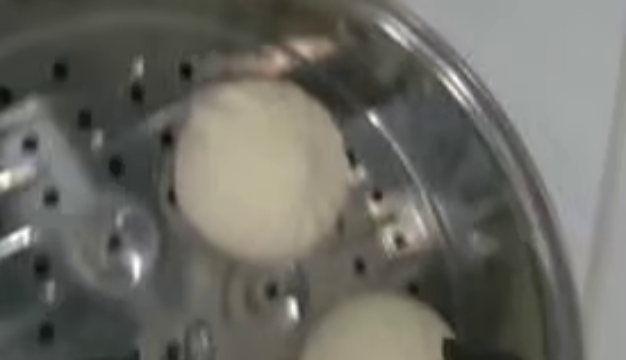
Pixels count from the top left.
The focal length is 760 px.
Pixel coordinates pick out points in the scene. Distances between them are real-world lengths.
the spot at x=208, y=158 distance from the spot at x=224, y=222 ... 1.0 inches
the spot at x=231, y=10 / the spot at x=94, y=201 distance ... 3.8 inches
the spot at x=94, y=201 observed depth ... 11.8 inches
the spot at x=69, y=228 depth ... 11.6 inches
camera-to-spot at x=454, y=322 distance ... 13.1 inches
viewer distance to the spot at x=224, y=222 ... 11.6 inches
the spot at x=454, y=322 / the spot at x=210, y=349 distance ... 4.2 inches
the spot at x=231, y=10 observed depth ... 12.4 inches
